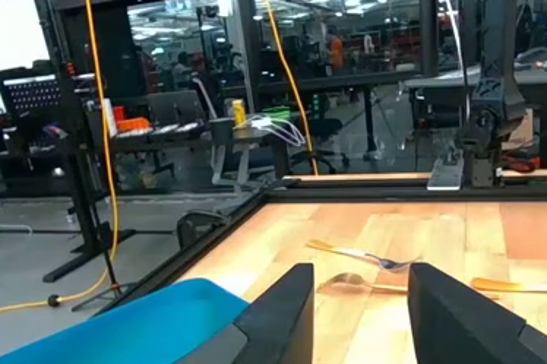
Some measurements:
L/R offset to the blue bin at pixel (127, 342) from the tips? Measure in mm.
The arm's lateral step to align the jaws with the blue bin at pixel (127, 342) is 177 mm left.
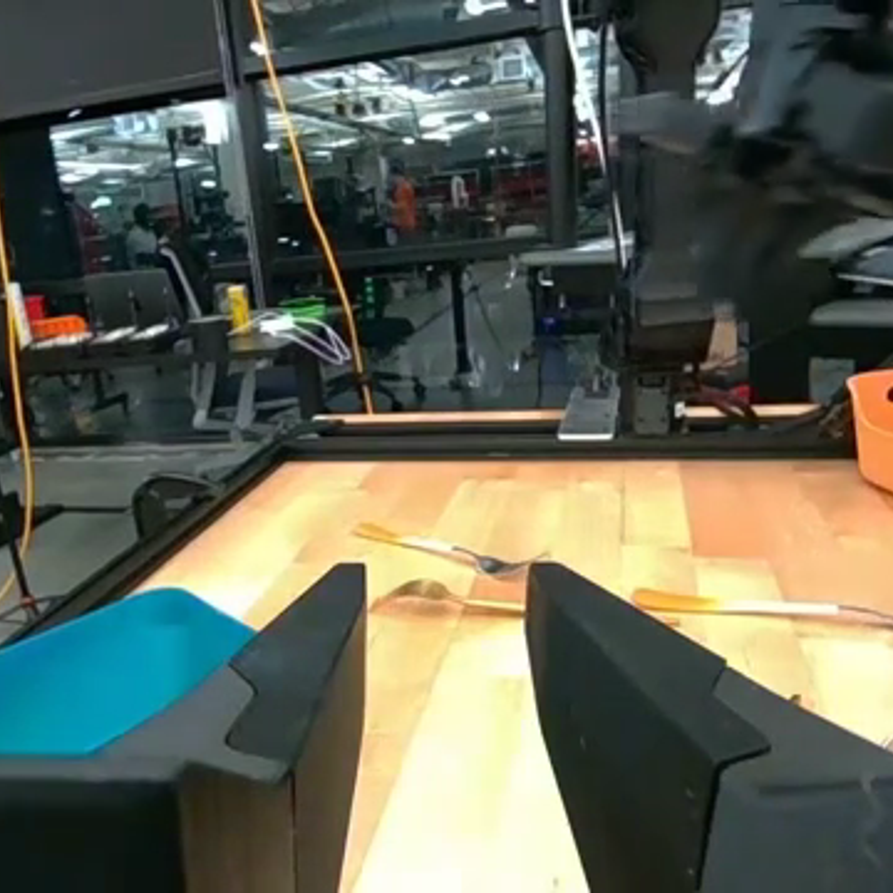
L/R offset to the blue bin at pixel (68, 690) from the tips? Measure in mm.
The arm's lateral step to align the jaws with the blue bin at pixel (68, 690) is 170 mm left.
